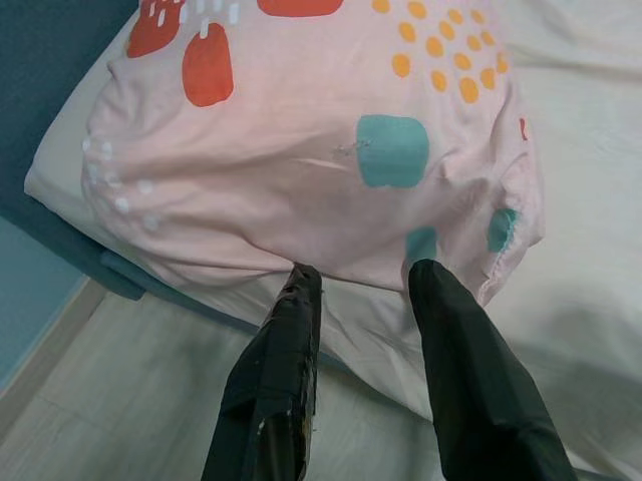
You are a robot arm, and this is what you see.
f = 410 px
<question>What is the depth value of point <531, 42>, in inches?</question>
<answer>18.7 inches</answer>
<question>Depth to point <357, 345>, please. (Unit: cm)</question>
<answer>39.5 centimetres</answer>
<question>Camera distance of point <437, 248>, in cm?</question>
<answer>30.0 centimetres</answer>
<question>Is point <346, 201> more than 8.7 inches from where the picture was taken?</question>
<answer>yes</answer>
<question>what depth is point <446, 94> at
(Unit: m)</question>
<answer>0.268 metres</answer>
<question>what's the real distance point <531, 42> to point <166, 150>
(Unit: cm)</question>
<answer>43.5 centimetres</answer>
